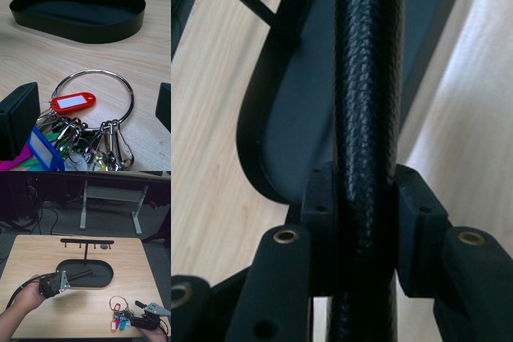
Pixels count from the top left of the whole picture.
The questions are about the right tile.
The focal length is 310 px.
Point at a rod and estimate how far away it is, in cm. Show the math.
Position in the image: (368, 107)
Edges: (335, 170), (394, 171)
Size in the image = √((394 − 335)² + (171 − 170)²) = 59 px
Actual size ≈ 1.7 cm
Depth = focal length × actual size / size in the image = 310 × 1.7 / 59 = 8.9 cm
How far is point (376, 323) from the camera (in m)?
0.089
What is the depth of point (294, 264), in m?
0.064
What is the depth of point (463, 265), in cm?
6.3
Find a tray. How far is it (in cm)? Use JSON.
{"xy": [271, 134], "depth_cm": 31.2}
